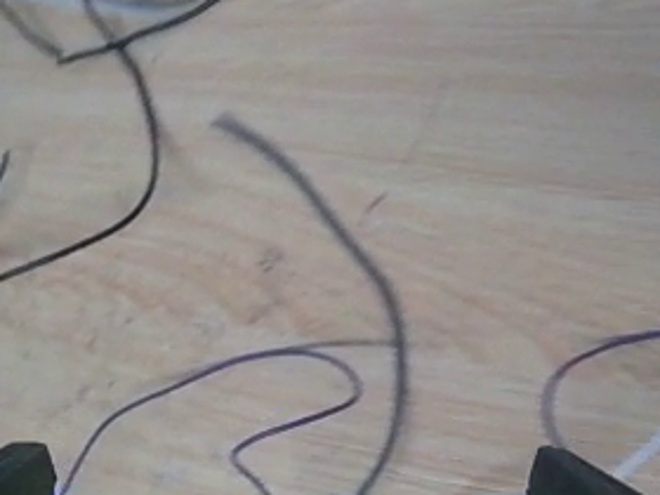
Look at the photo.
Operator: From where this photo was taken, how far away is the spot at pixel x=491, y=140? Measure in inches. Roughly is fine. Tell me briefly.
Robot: The distance between the lens and the spot at pixel x=491, y=140 is 13 inches.
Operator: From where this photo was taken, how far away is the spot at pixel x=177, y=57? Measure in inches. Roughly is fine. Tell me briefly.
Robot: The distance between the lens and the spot at pixel x=177, y=57 is 15 inches.
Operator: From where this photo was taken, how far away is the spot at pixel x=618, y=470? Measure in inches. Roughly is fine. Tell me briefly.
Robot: The distance between the lens and the spot at pixel x=618, y=470 is 11 inches.
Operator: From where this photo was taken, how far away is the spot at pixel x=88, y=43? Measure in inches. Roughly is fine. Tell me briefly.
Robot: The distance between the lens and the spot at pixel x=88, y=43 is 16 inches.
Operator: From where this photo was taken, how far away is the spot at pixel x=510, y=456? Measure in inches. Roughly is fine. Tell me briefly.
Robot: The distance between the lens and the spot at pixel x=510, y=456 is 12 inches.
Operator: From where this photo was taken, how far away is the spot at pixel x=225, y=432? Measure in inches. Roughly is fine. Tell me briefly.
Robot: The distance between the lens and the spot at pixel x=225, y=432 is 13 inches.
